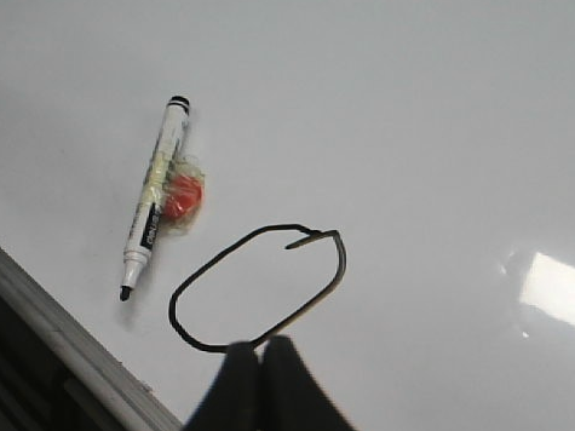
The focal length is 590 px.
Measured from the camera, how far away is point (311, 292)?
0.31 metres

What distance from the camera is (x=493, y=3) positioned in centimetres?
35.8

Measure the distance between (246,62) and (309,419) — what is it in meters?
0.34

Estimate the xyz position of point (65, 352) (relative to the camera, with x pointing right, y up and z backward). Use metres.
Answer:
(-0.123, -0.076, -0.325)

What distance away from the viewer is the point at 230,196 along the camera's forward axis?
34.9 cm

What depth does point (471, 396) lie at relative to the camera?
26.4 centimetres

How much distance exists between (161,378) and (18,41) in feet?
1.05

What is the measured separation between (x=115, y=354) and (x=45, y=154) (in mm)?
166

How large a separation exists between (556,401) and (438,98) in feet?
0.55

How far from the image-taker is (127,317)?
0.33 m

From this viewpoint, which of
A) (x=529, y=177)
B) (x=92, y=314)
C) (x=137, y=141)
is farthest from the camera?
(x=137, y=141)

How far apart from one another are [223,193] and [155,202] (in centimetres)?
4.2

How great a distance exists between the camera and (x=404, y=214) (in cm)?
31.2

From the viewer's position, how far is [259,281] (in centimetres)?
31.8

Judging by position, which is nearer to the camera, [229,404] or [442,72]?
[229,404]

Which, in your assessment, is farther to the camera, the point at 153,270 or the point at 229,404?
the point at 153,270

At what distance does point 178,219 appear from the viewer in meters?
0.34

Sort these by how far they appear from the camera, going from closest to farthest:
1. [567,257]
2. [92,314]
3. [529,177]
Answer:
[567,257] → [529,177] → [92,314]

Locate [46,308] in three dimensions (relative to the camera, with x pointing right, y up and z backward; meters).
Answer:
(-0.142, -0.055, -0.345)

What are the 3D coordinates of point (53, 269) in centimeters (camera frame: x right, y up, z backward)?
(-14.3, -3.3, -35.9)

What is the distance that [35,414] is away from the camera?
50.5cm

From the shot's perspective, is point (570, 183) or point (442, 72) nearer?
point (570, 183)

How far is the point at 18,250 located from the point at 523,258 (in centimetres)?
29.6
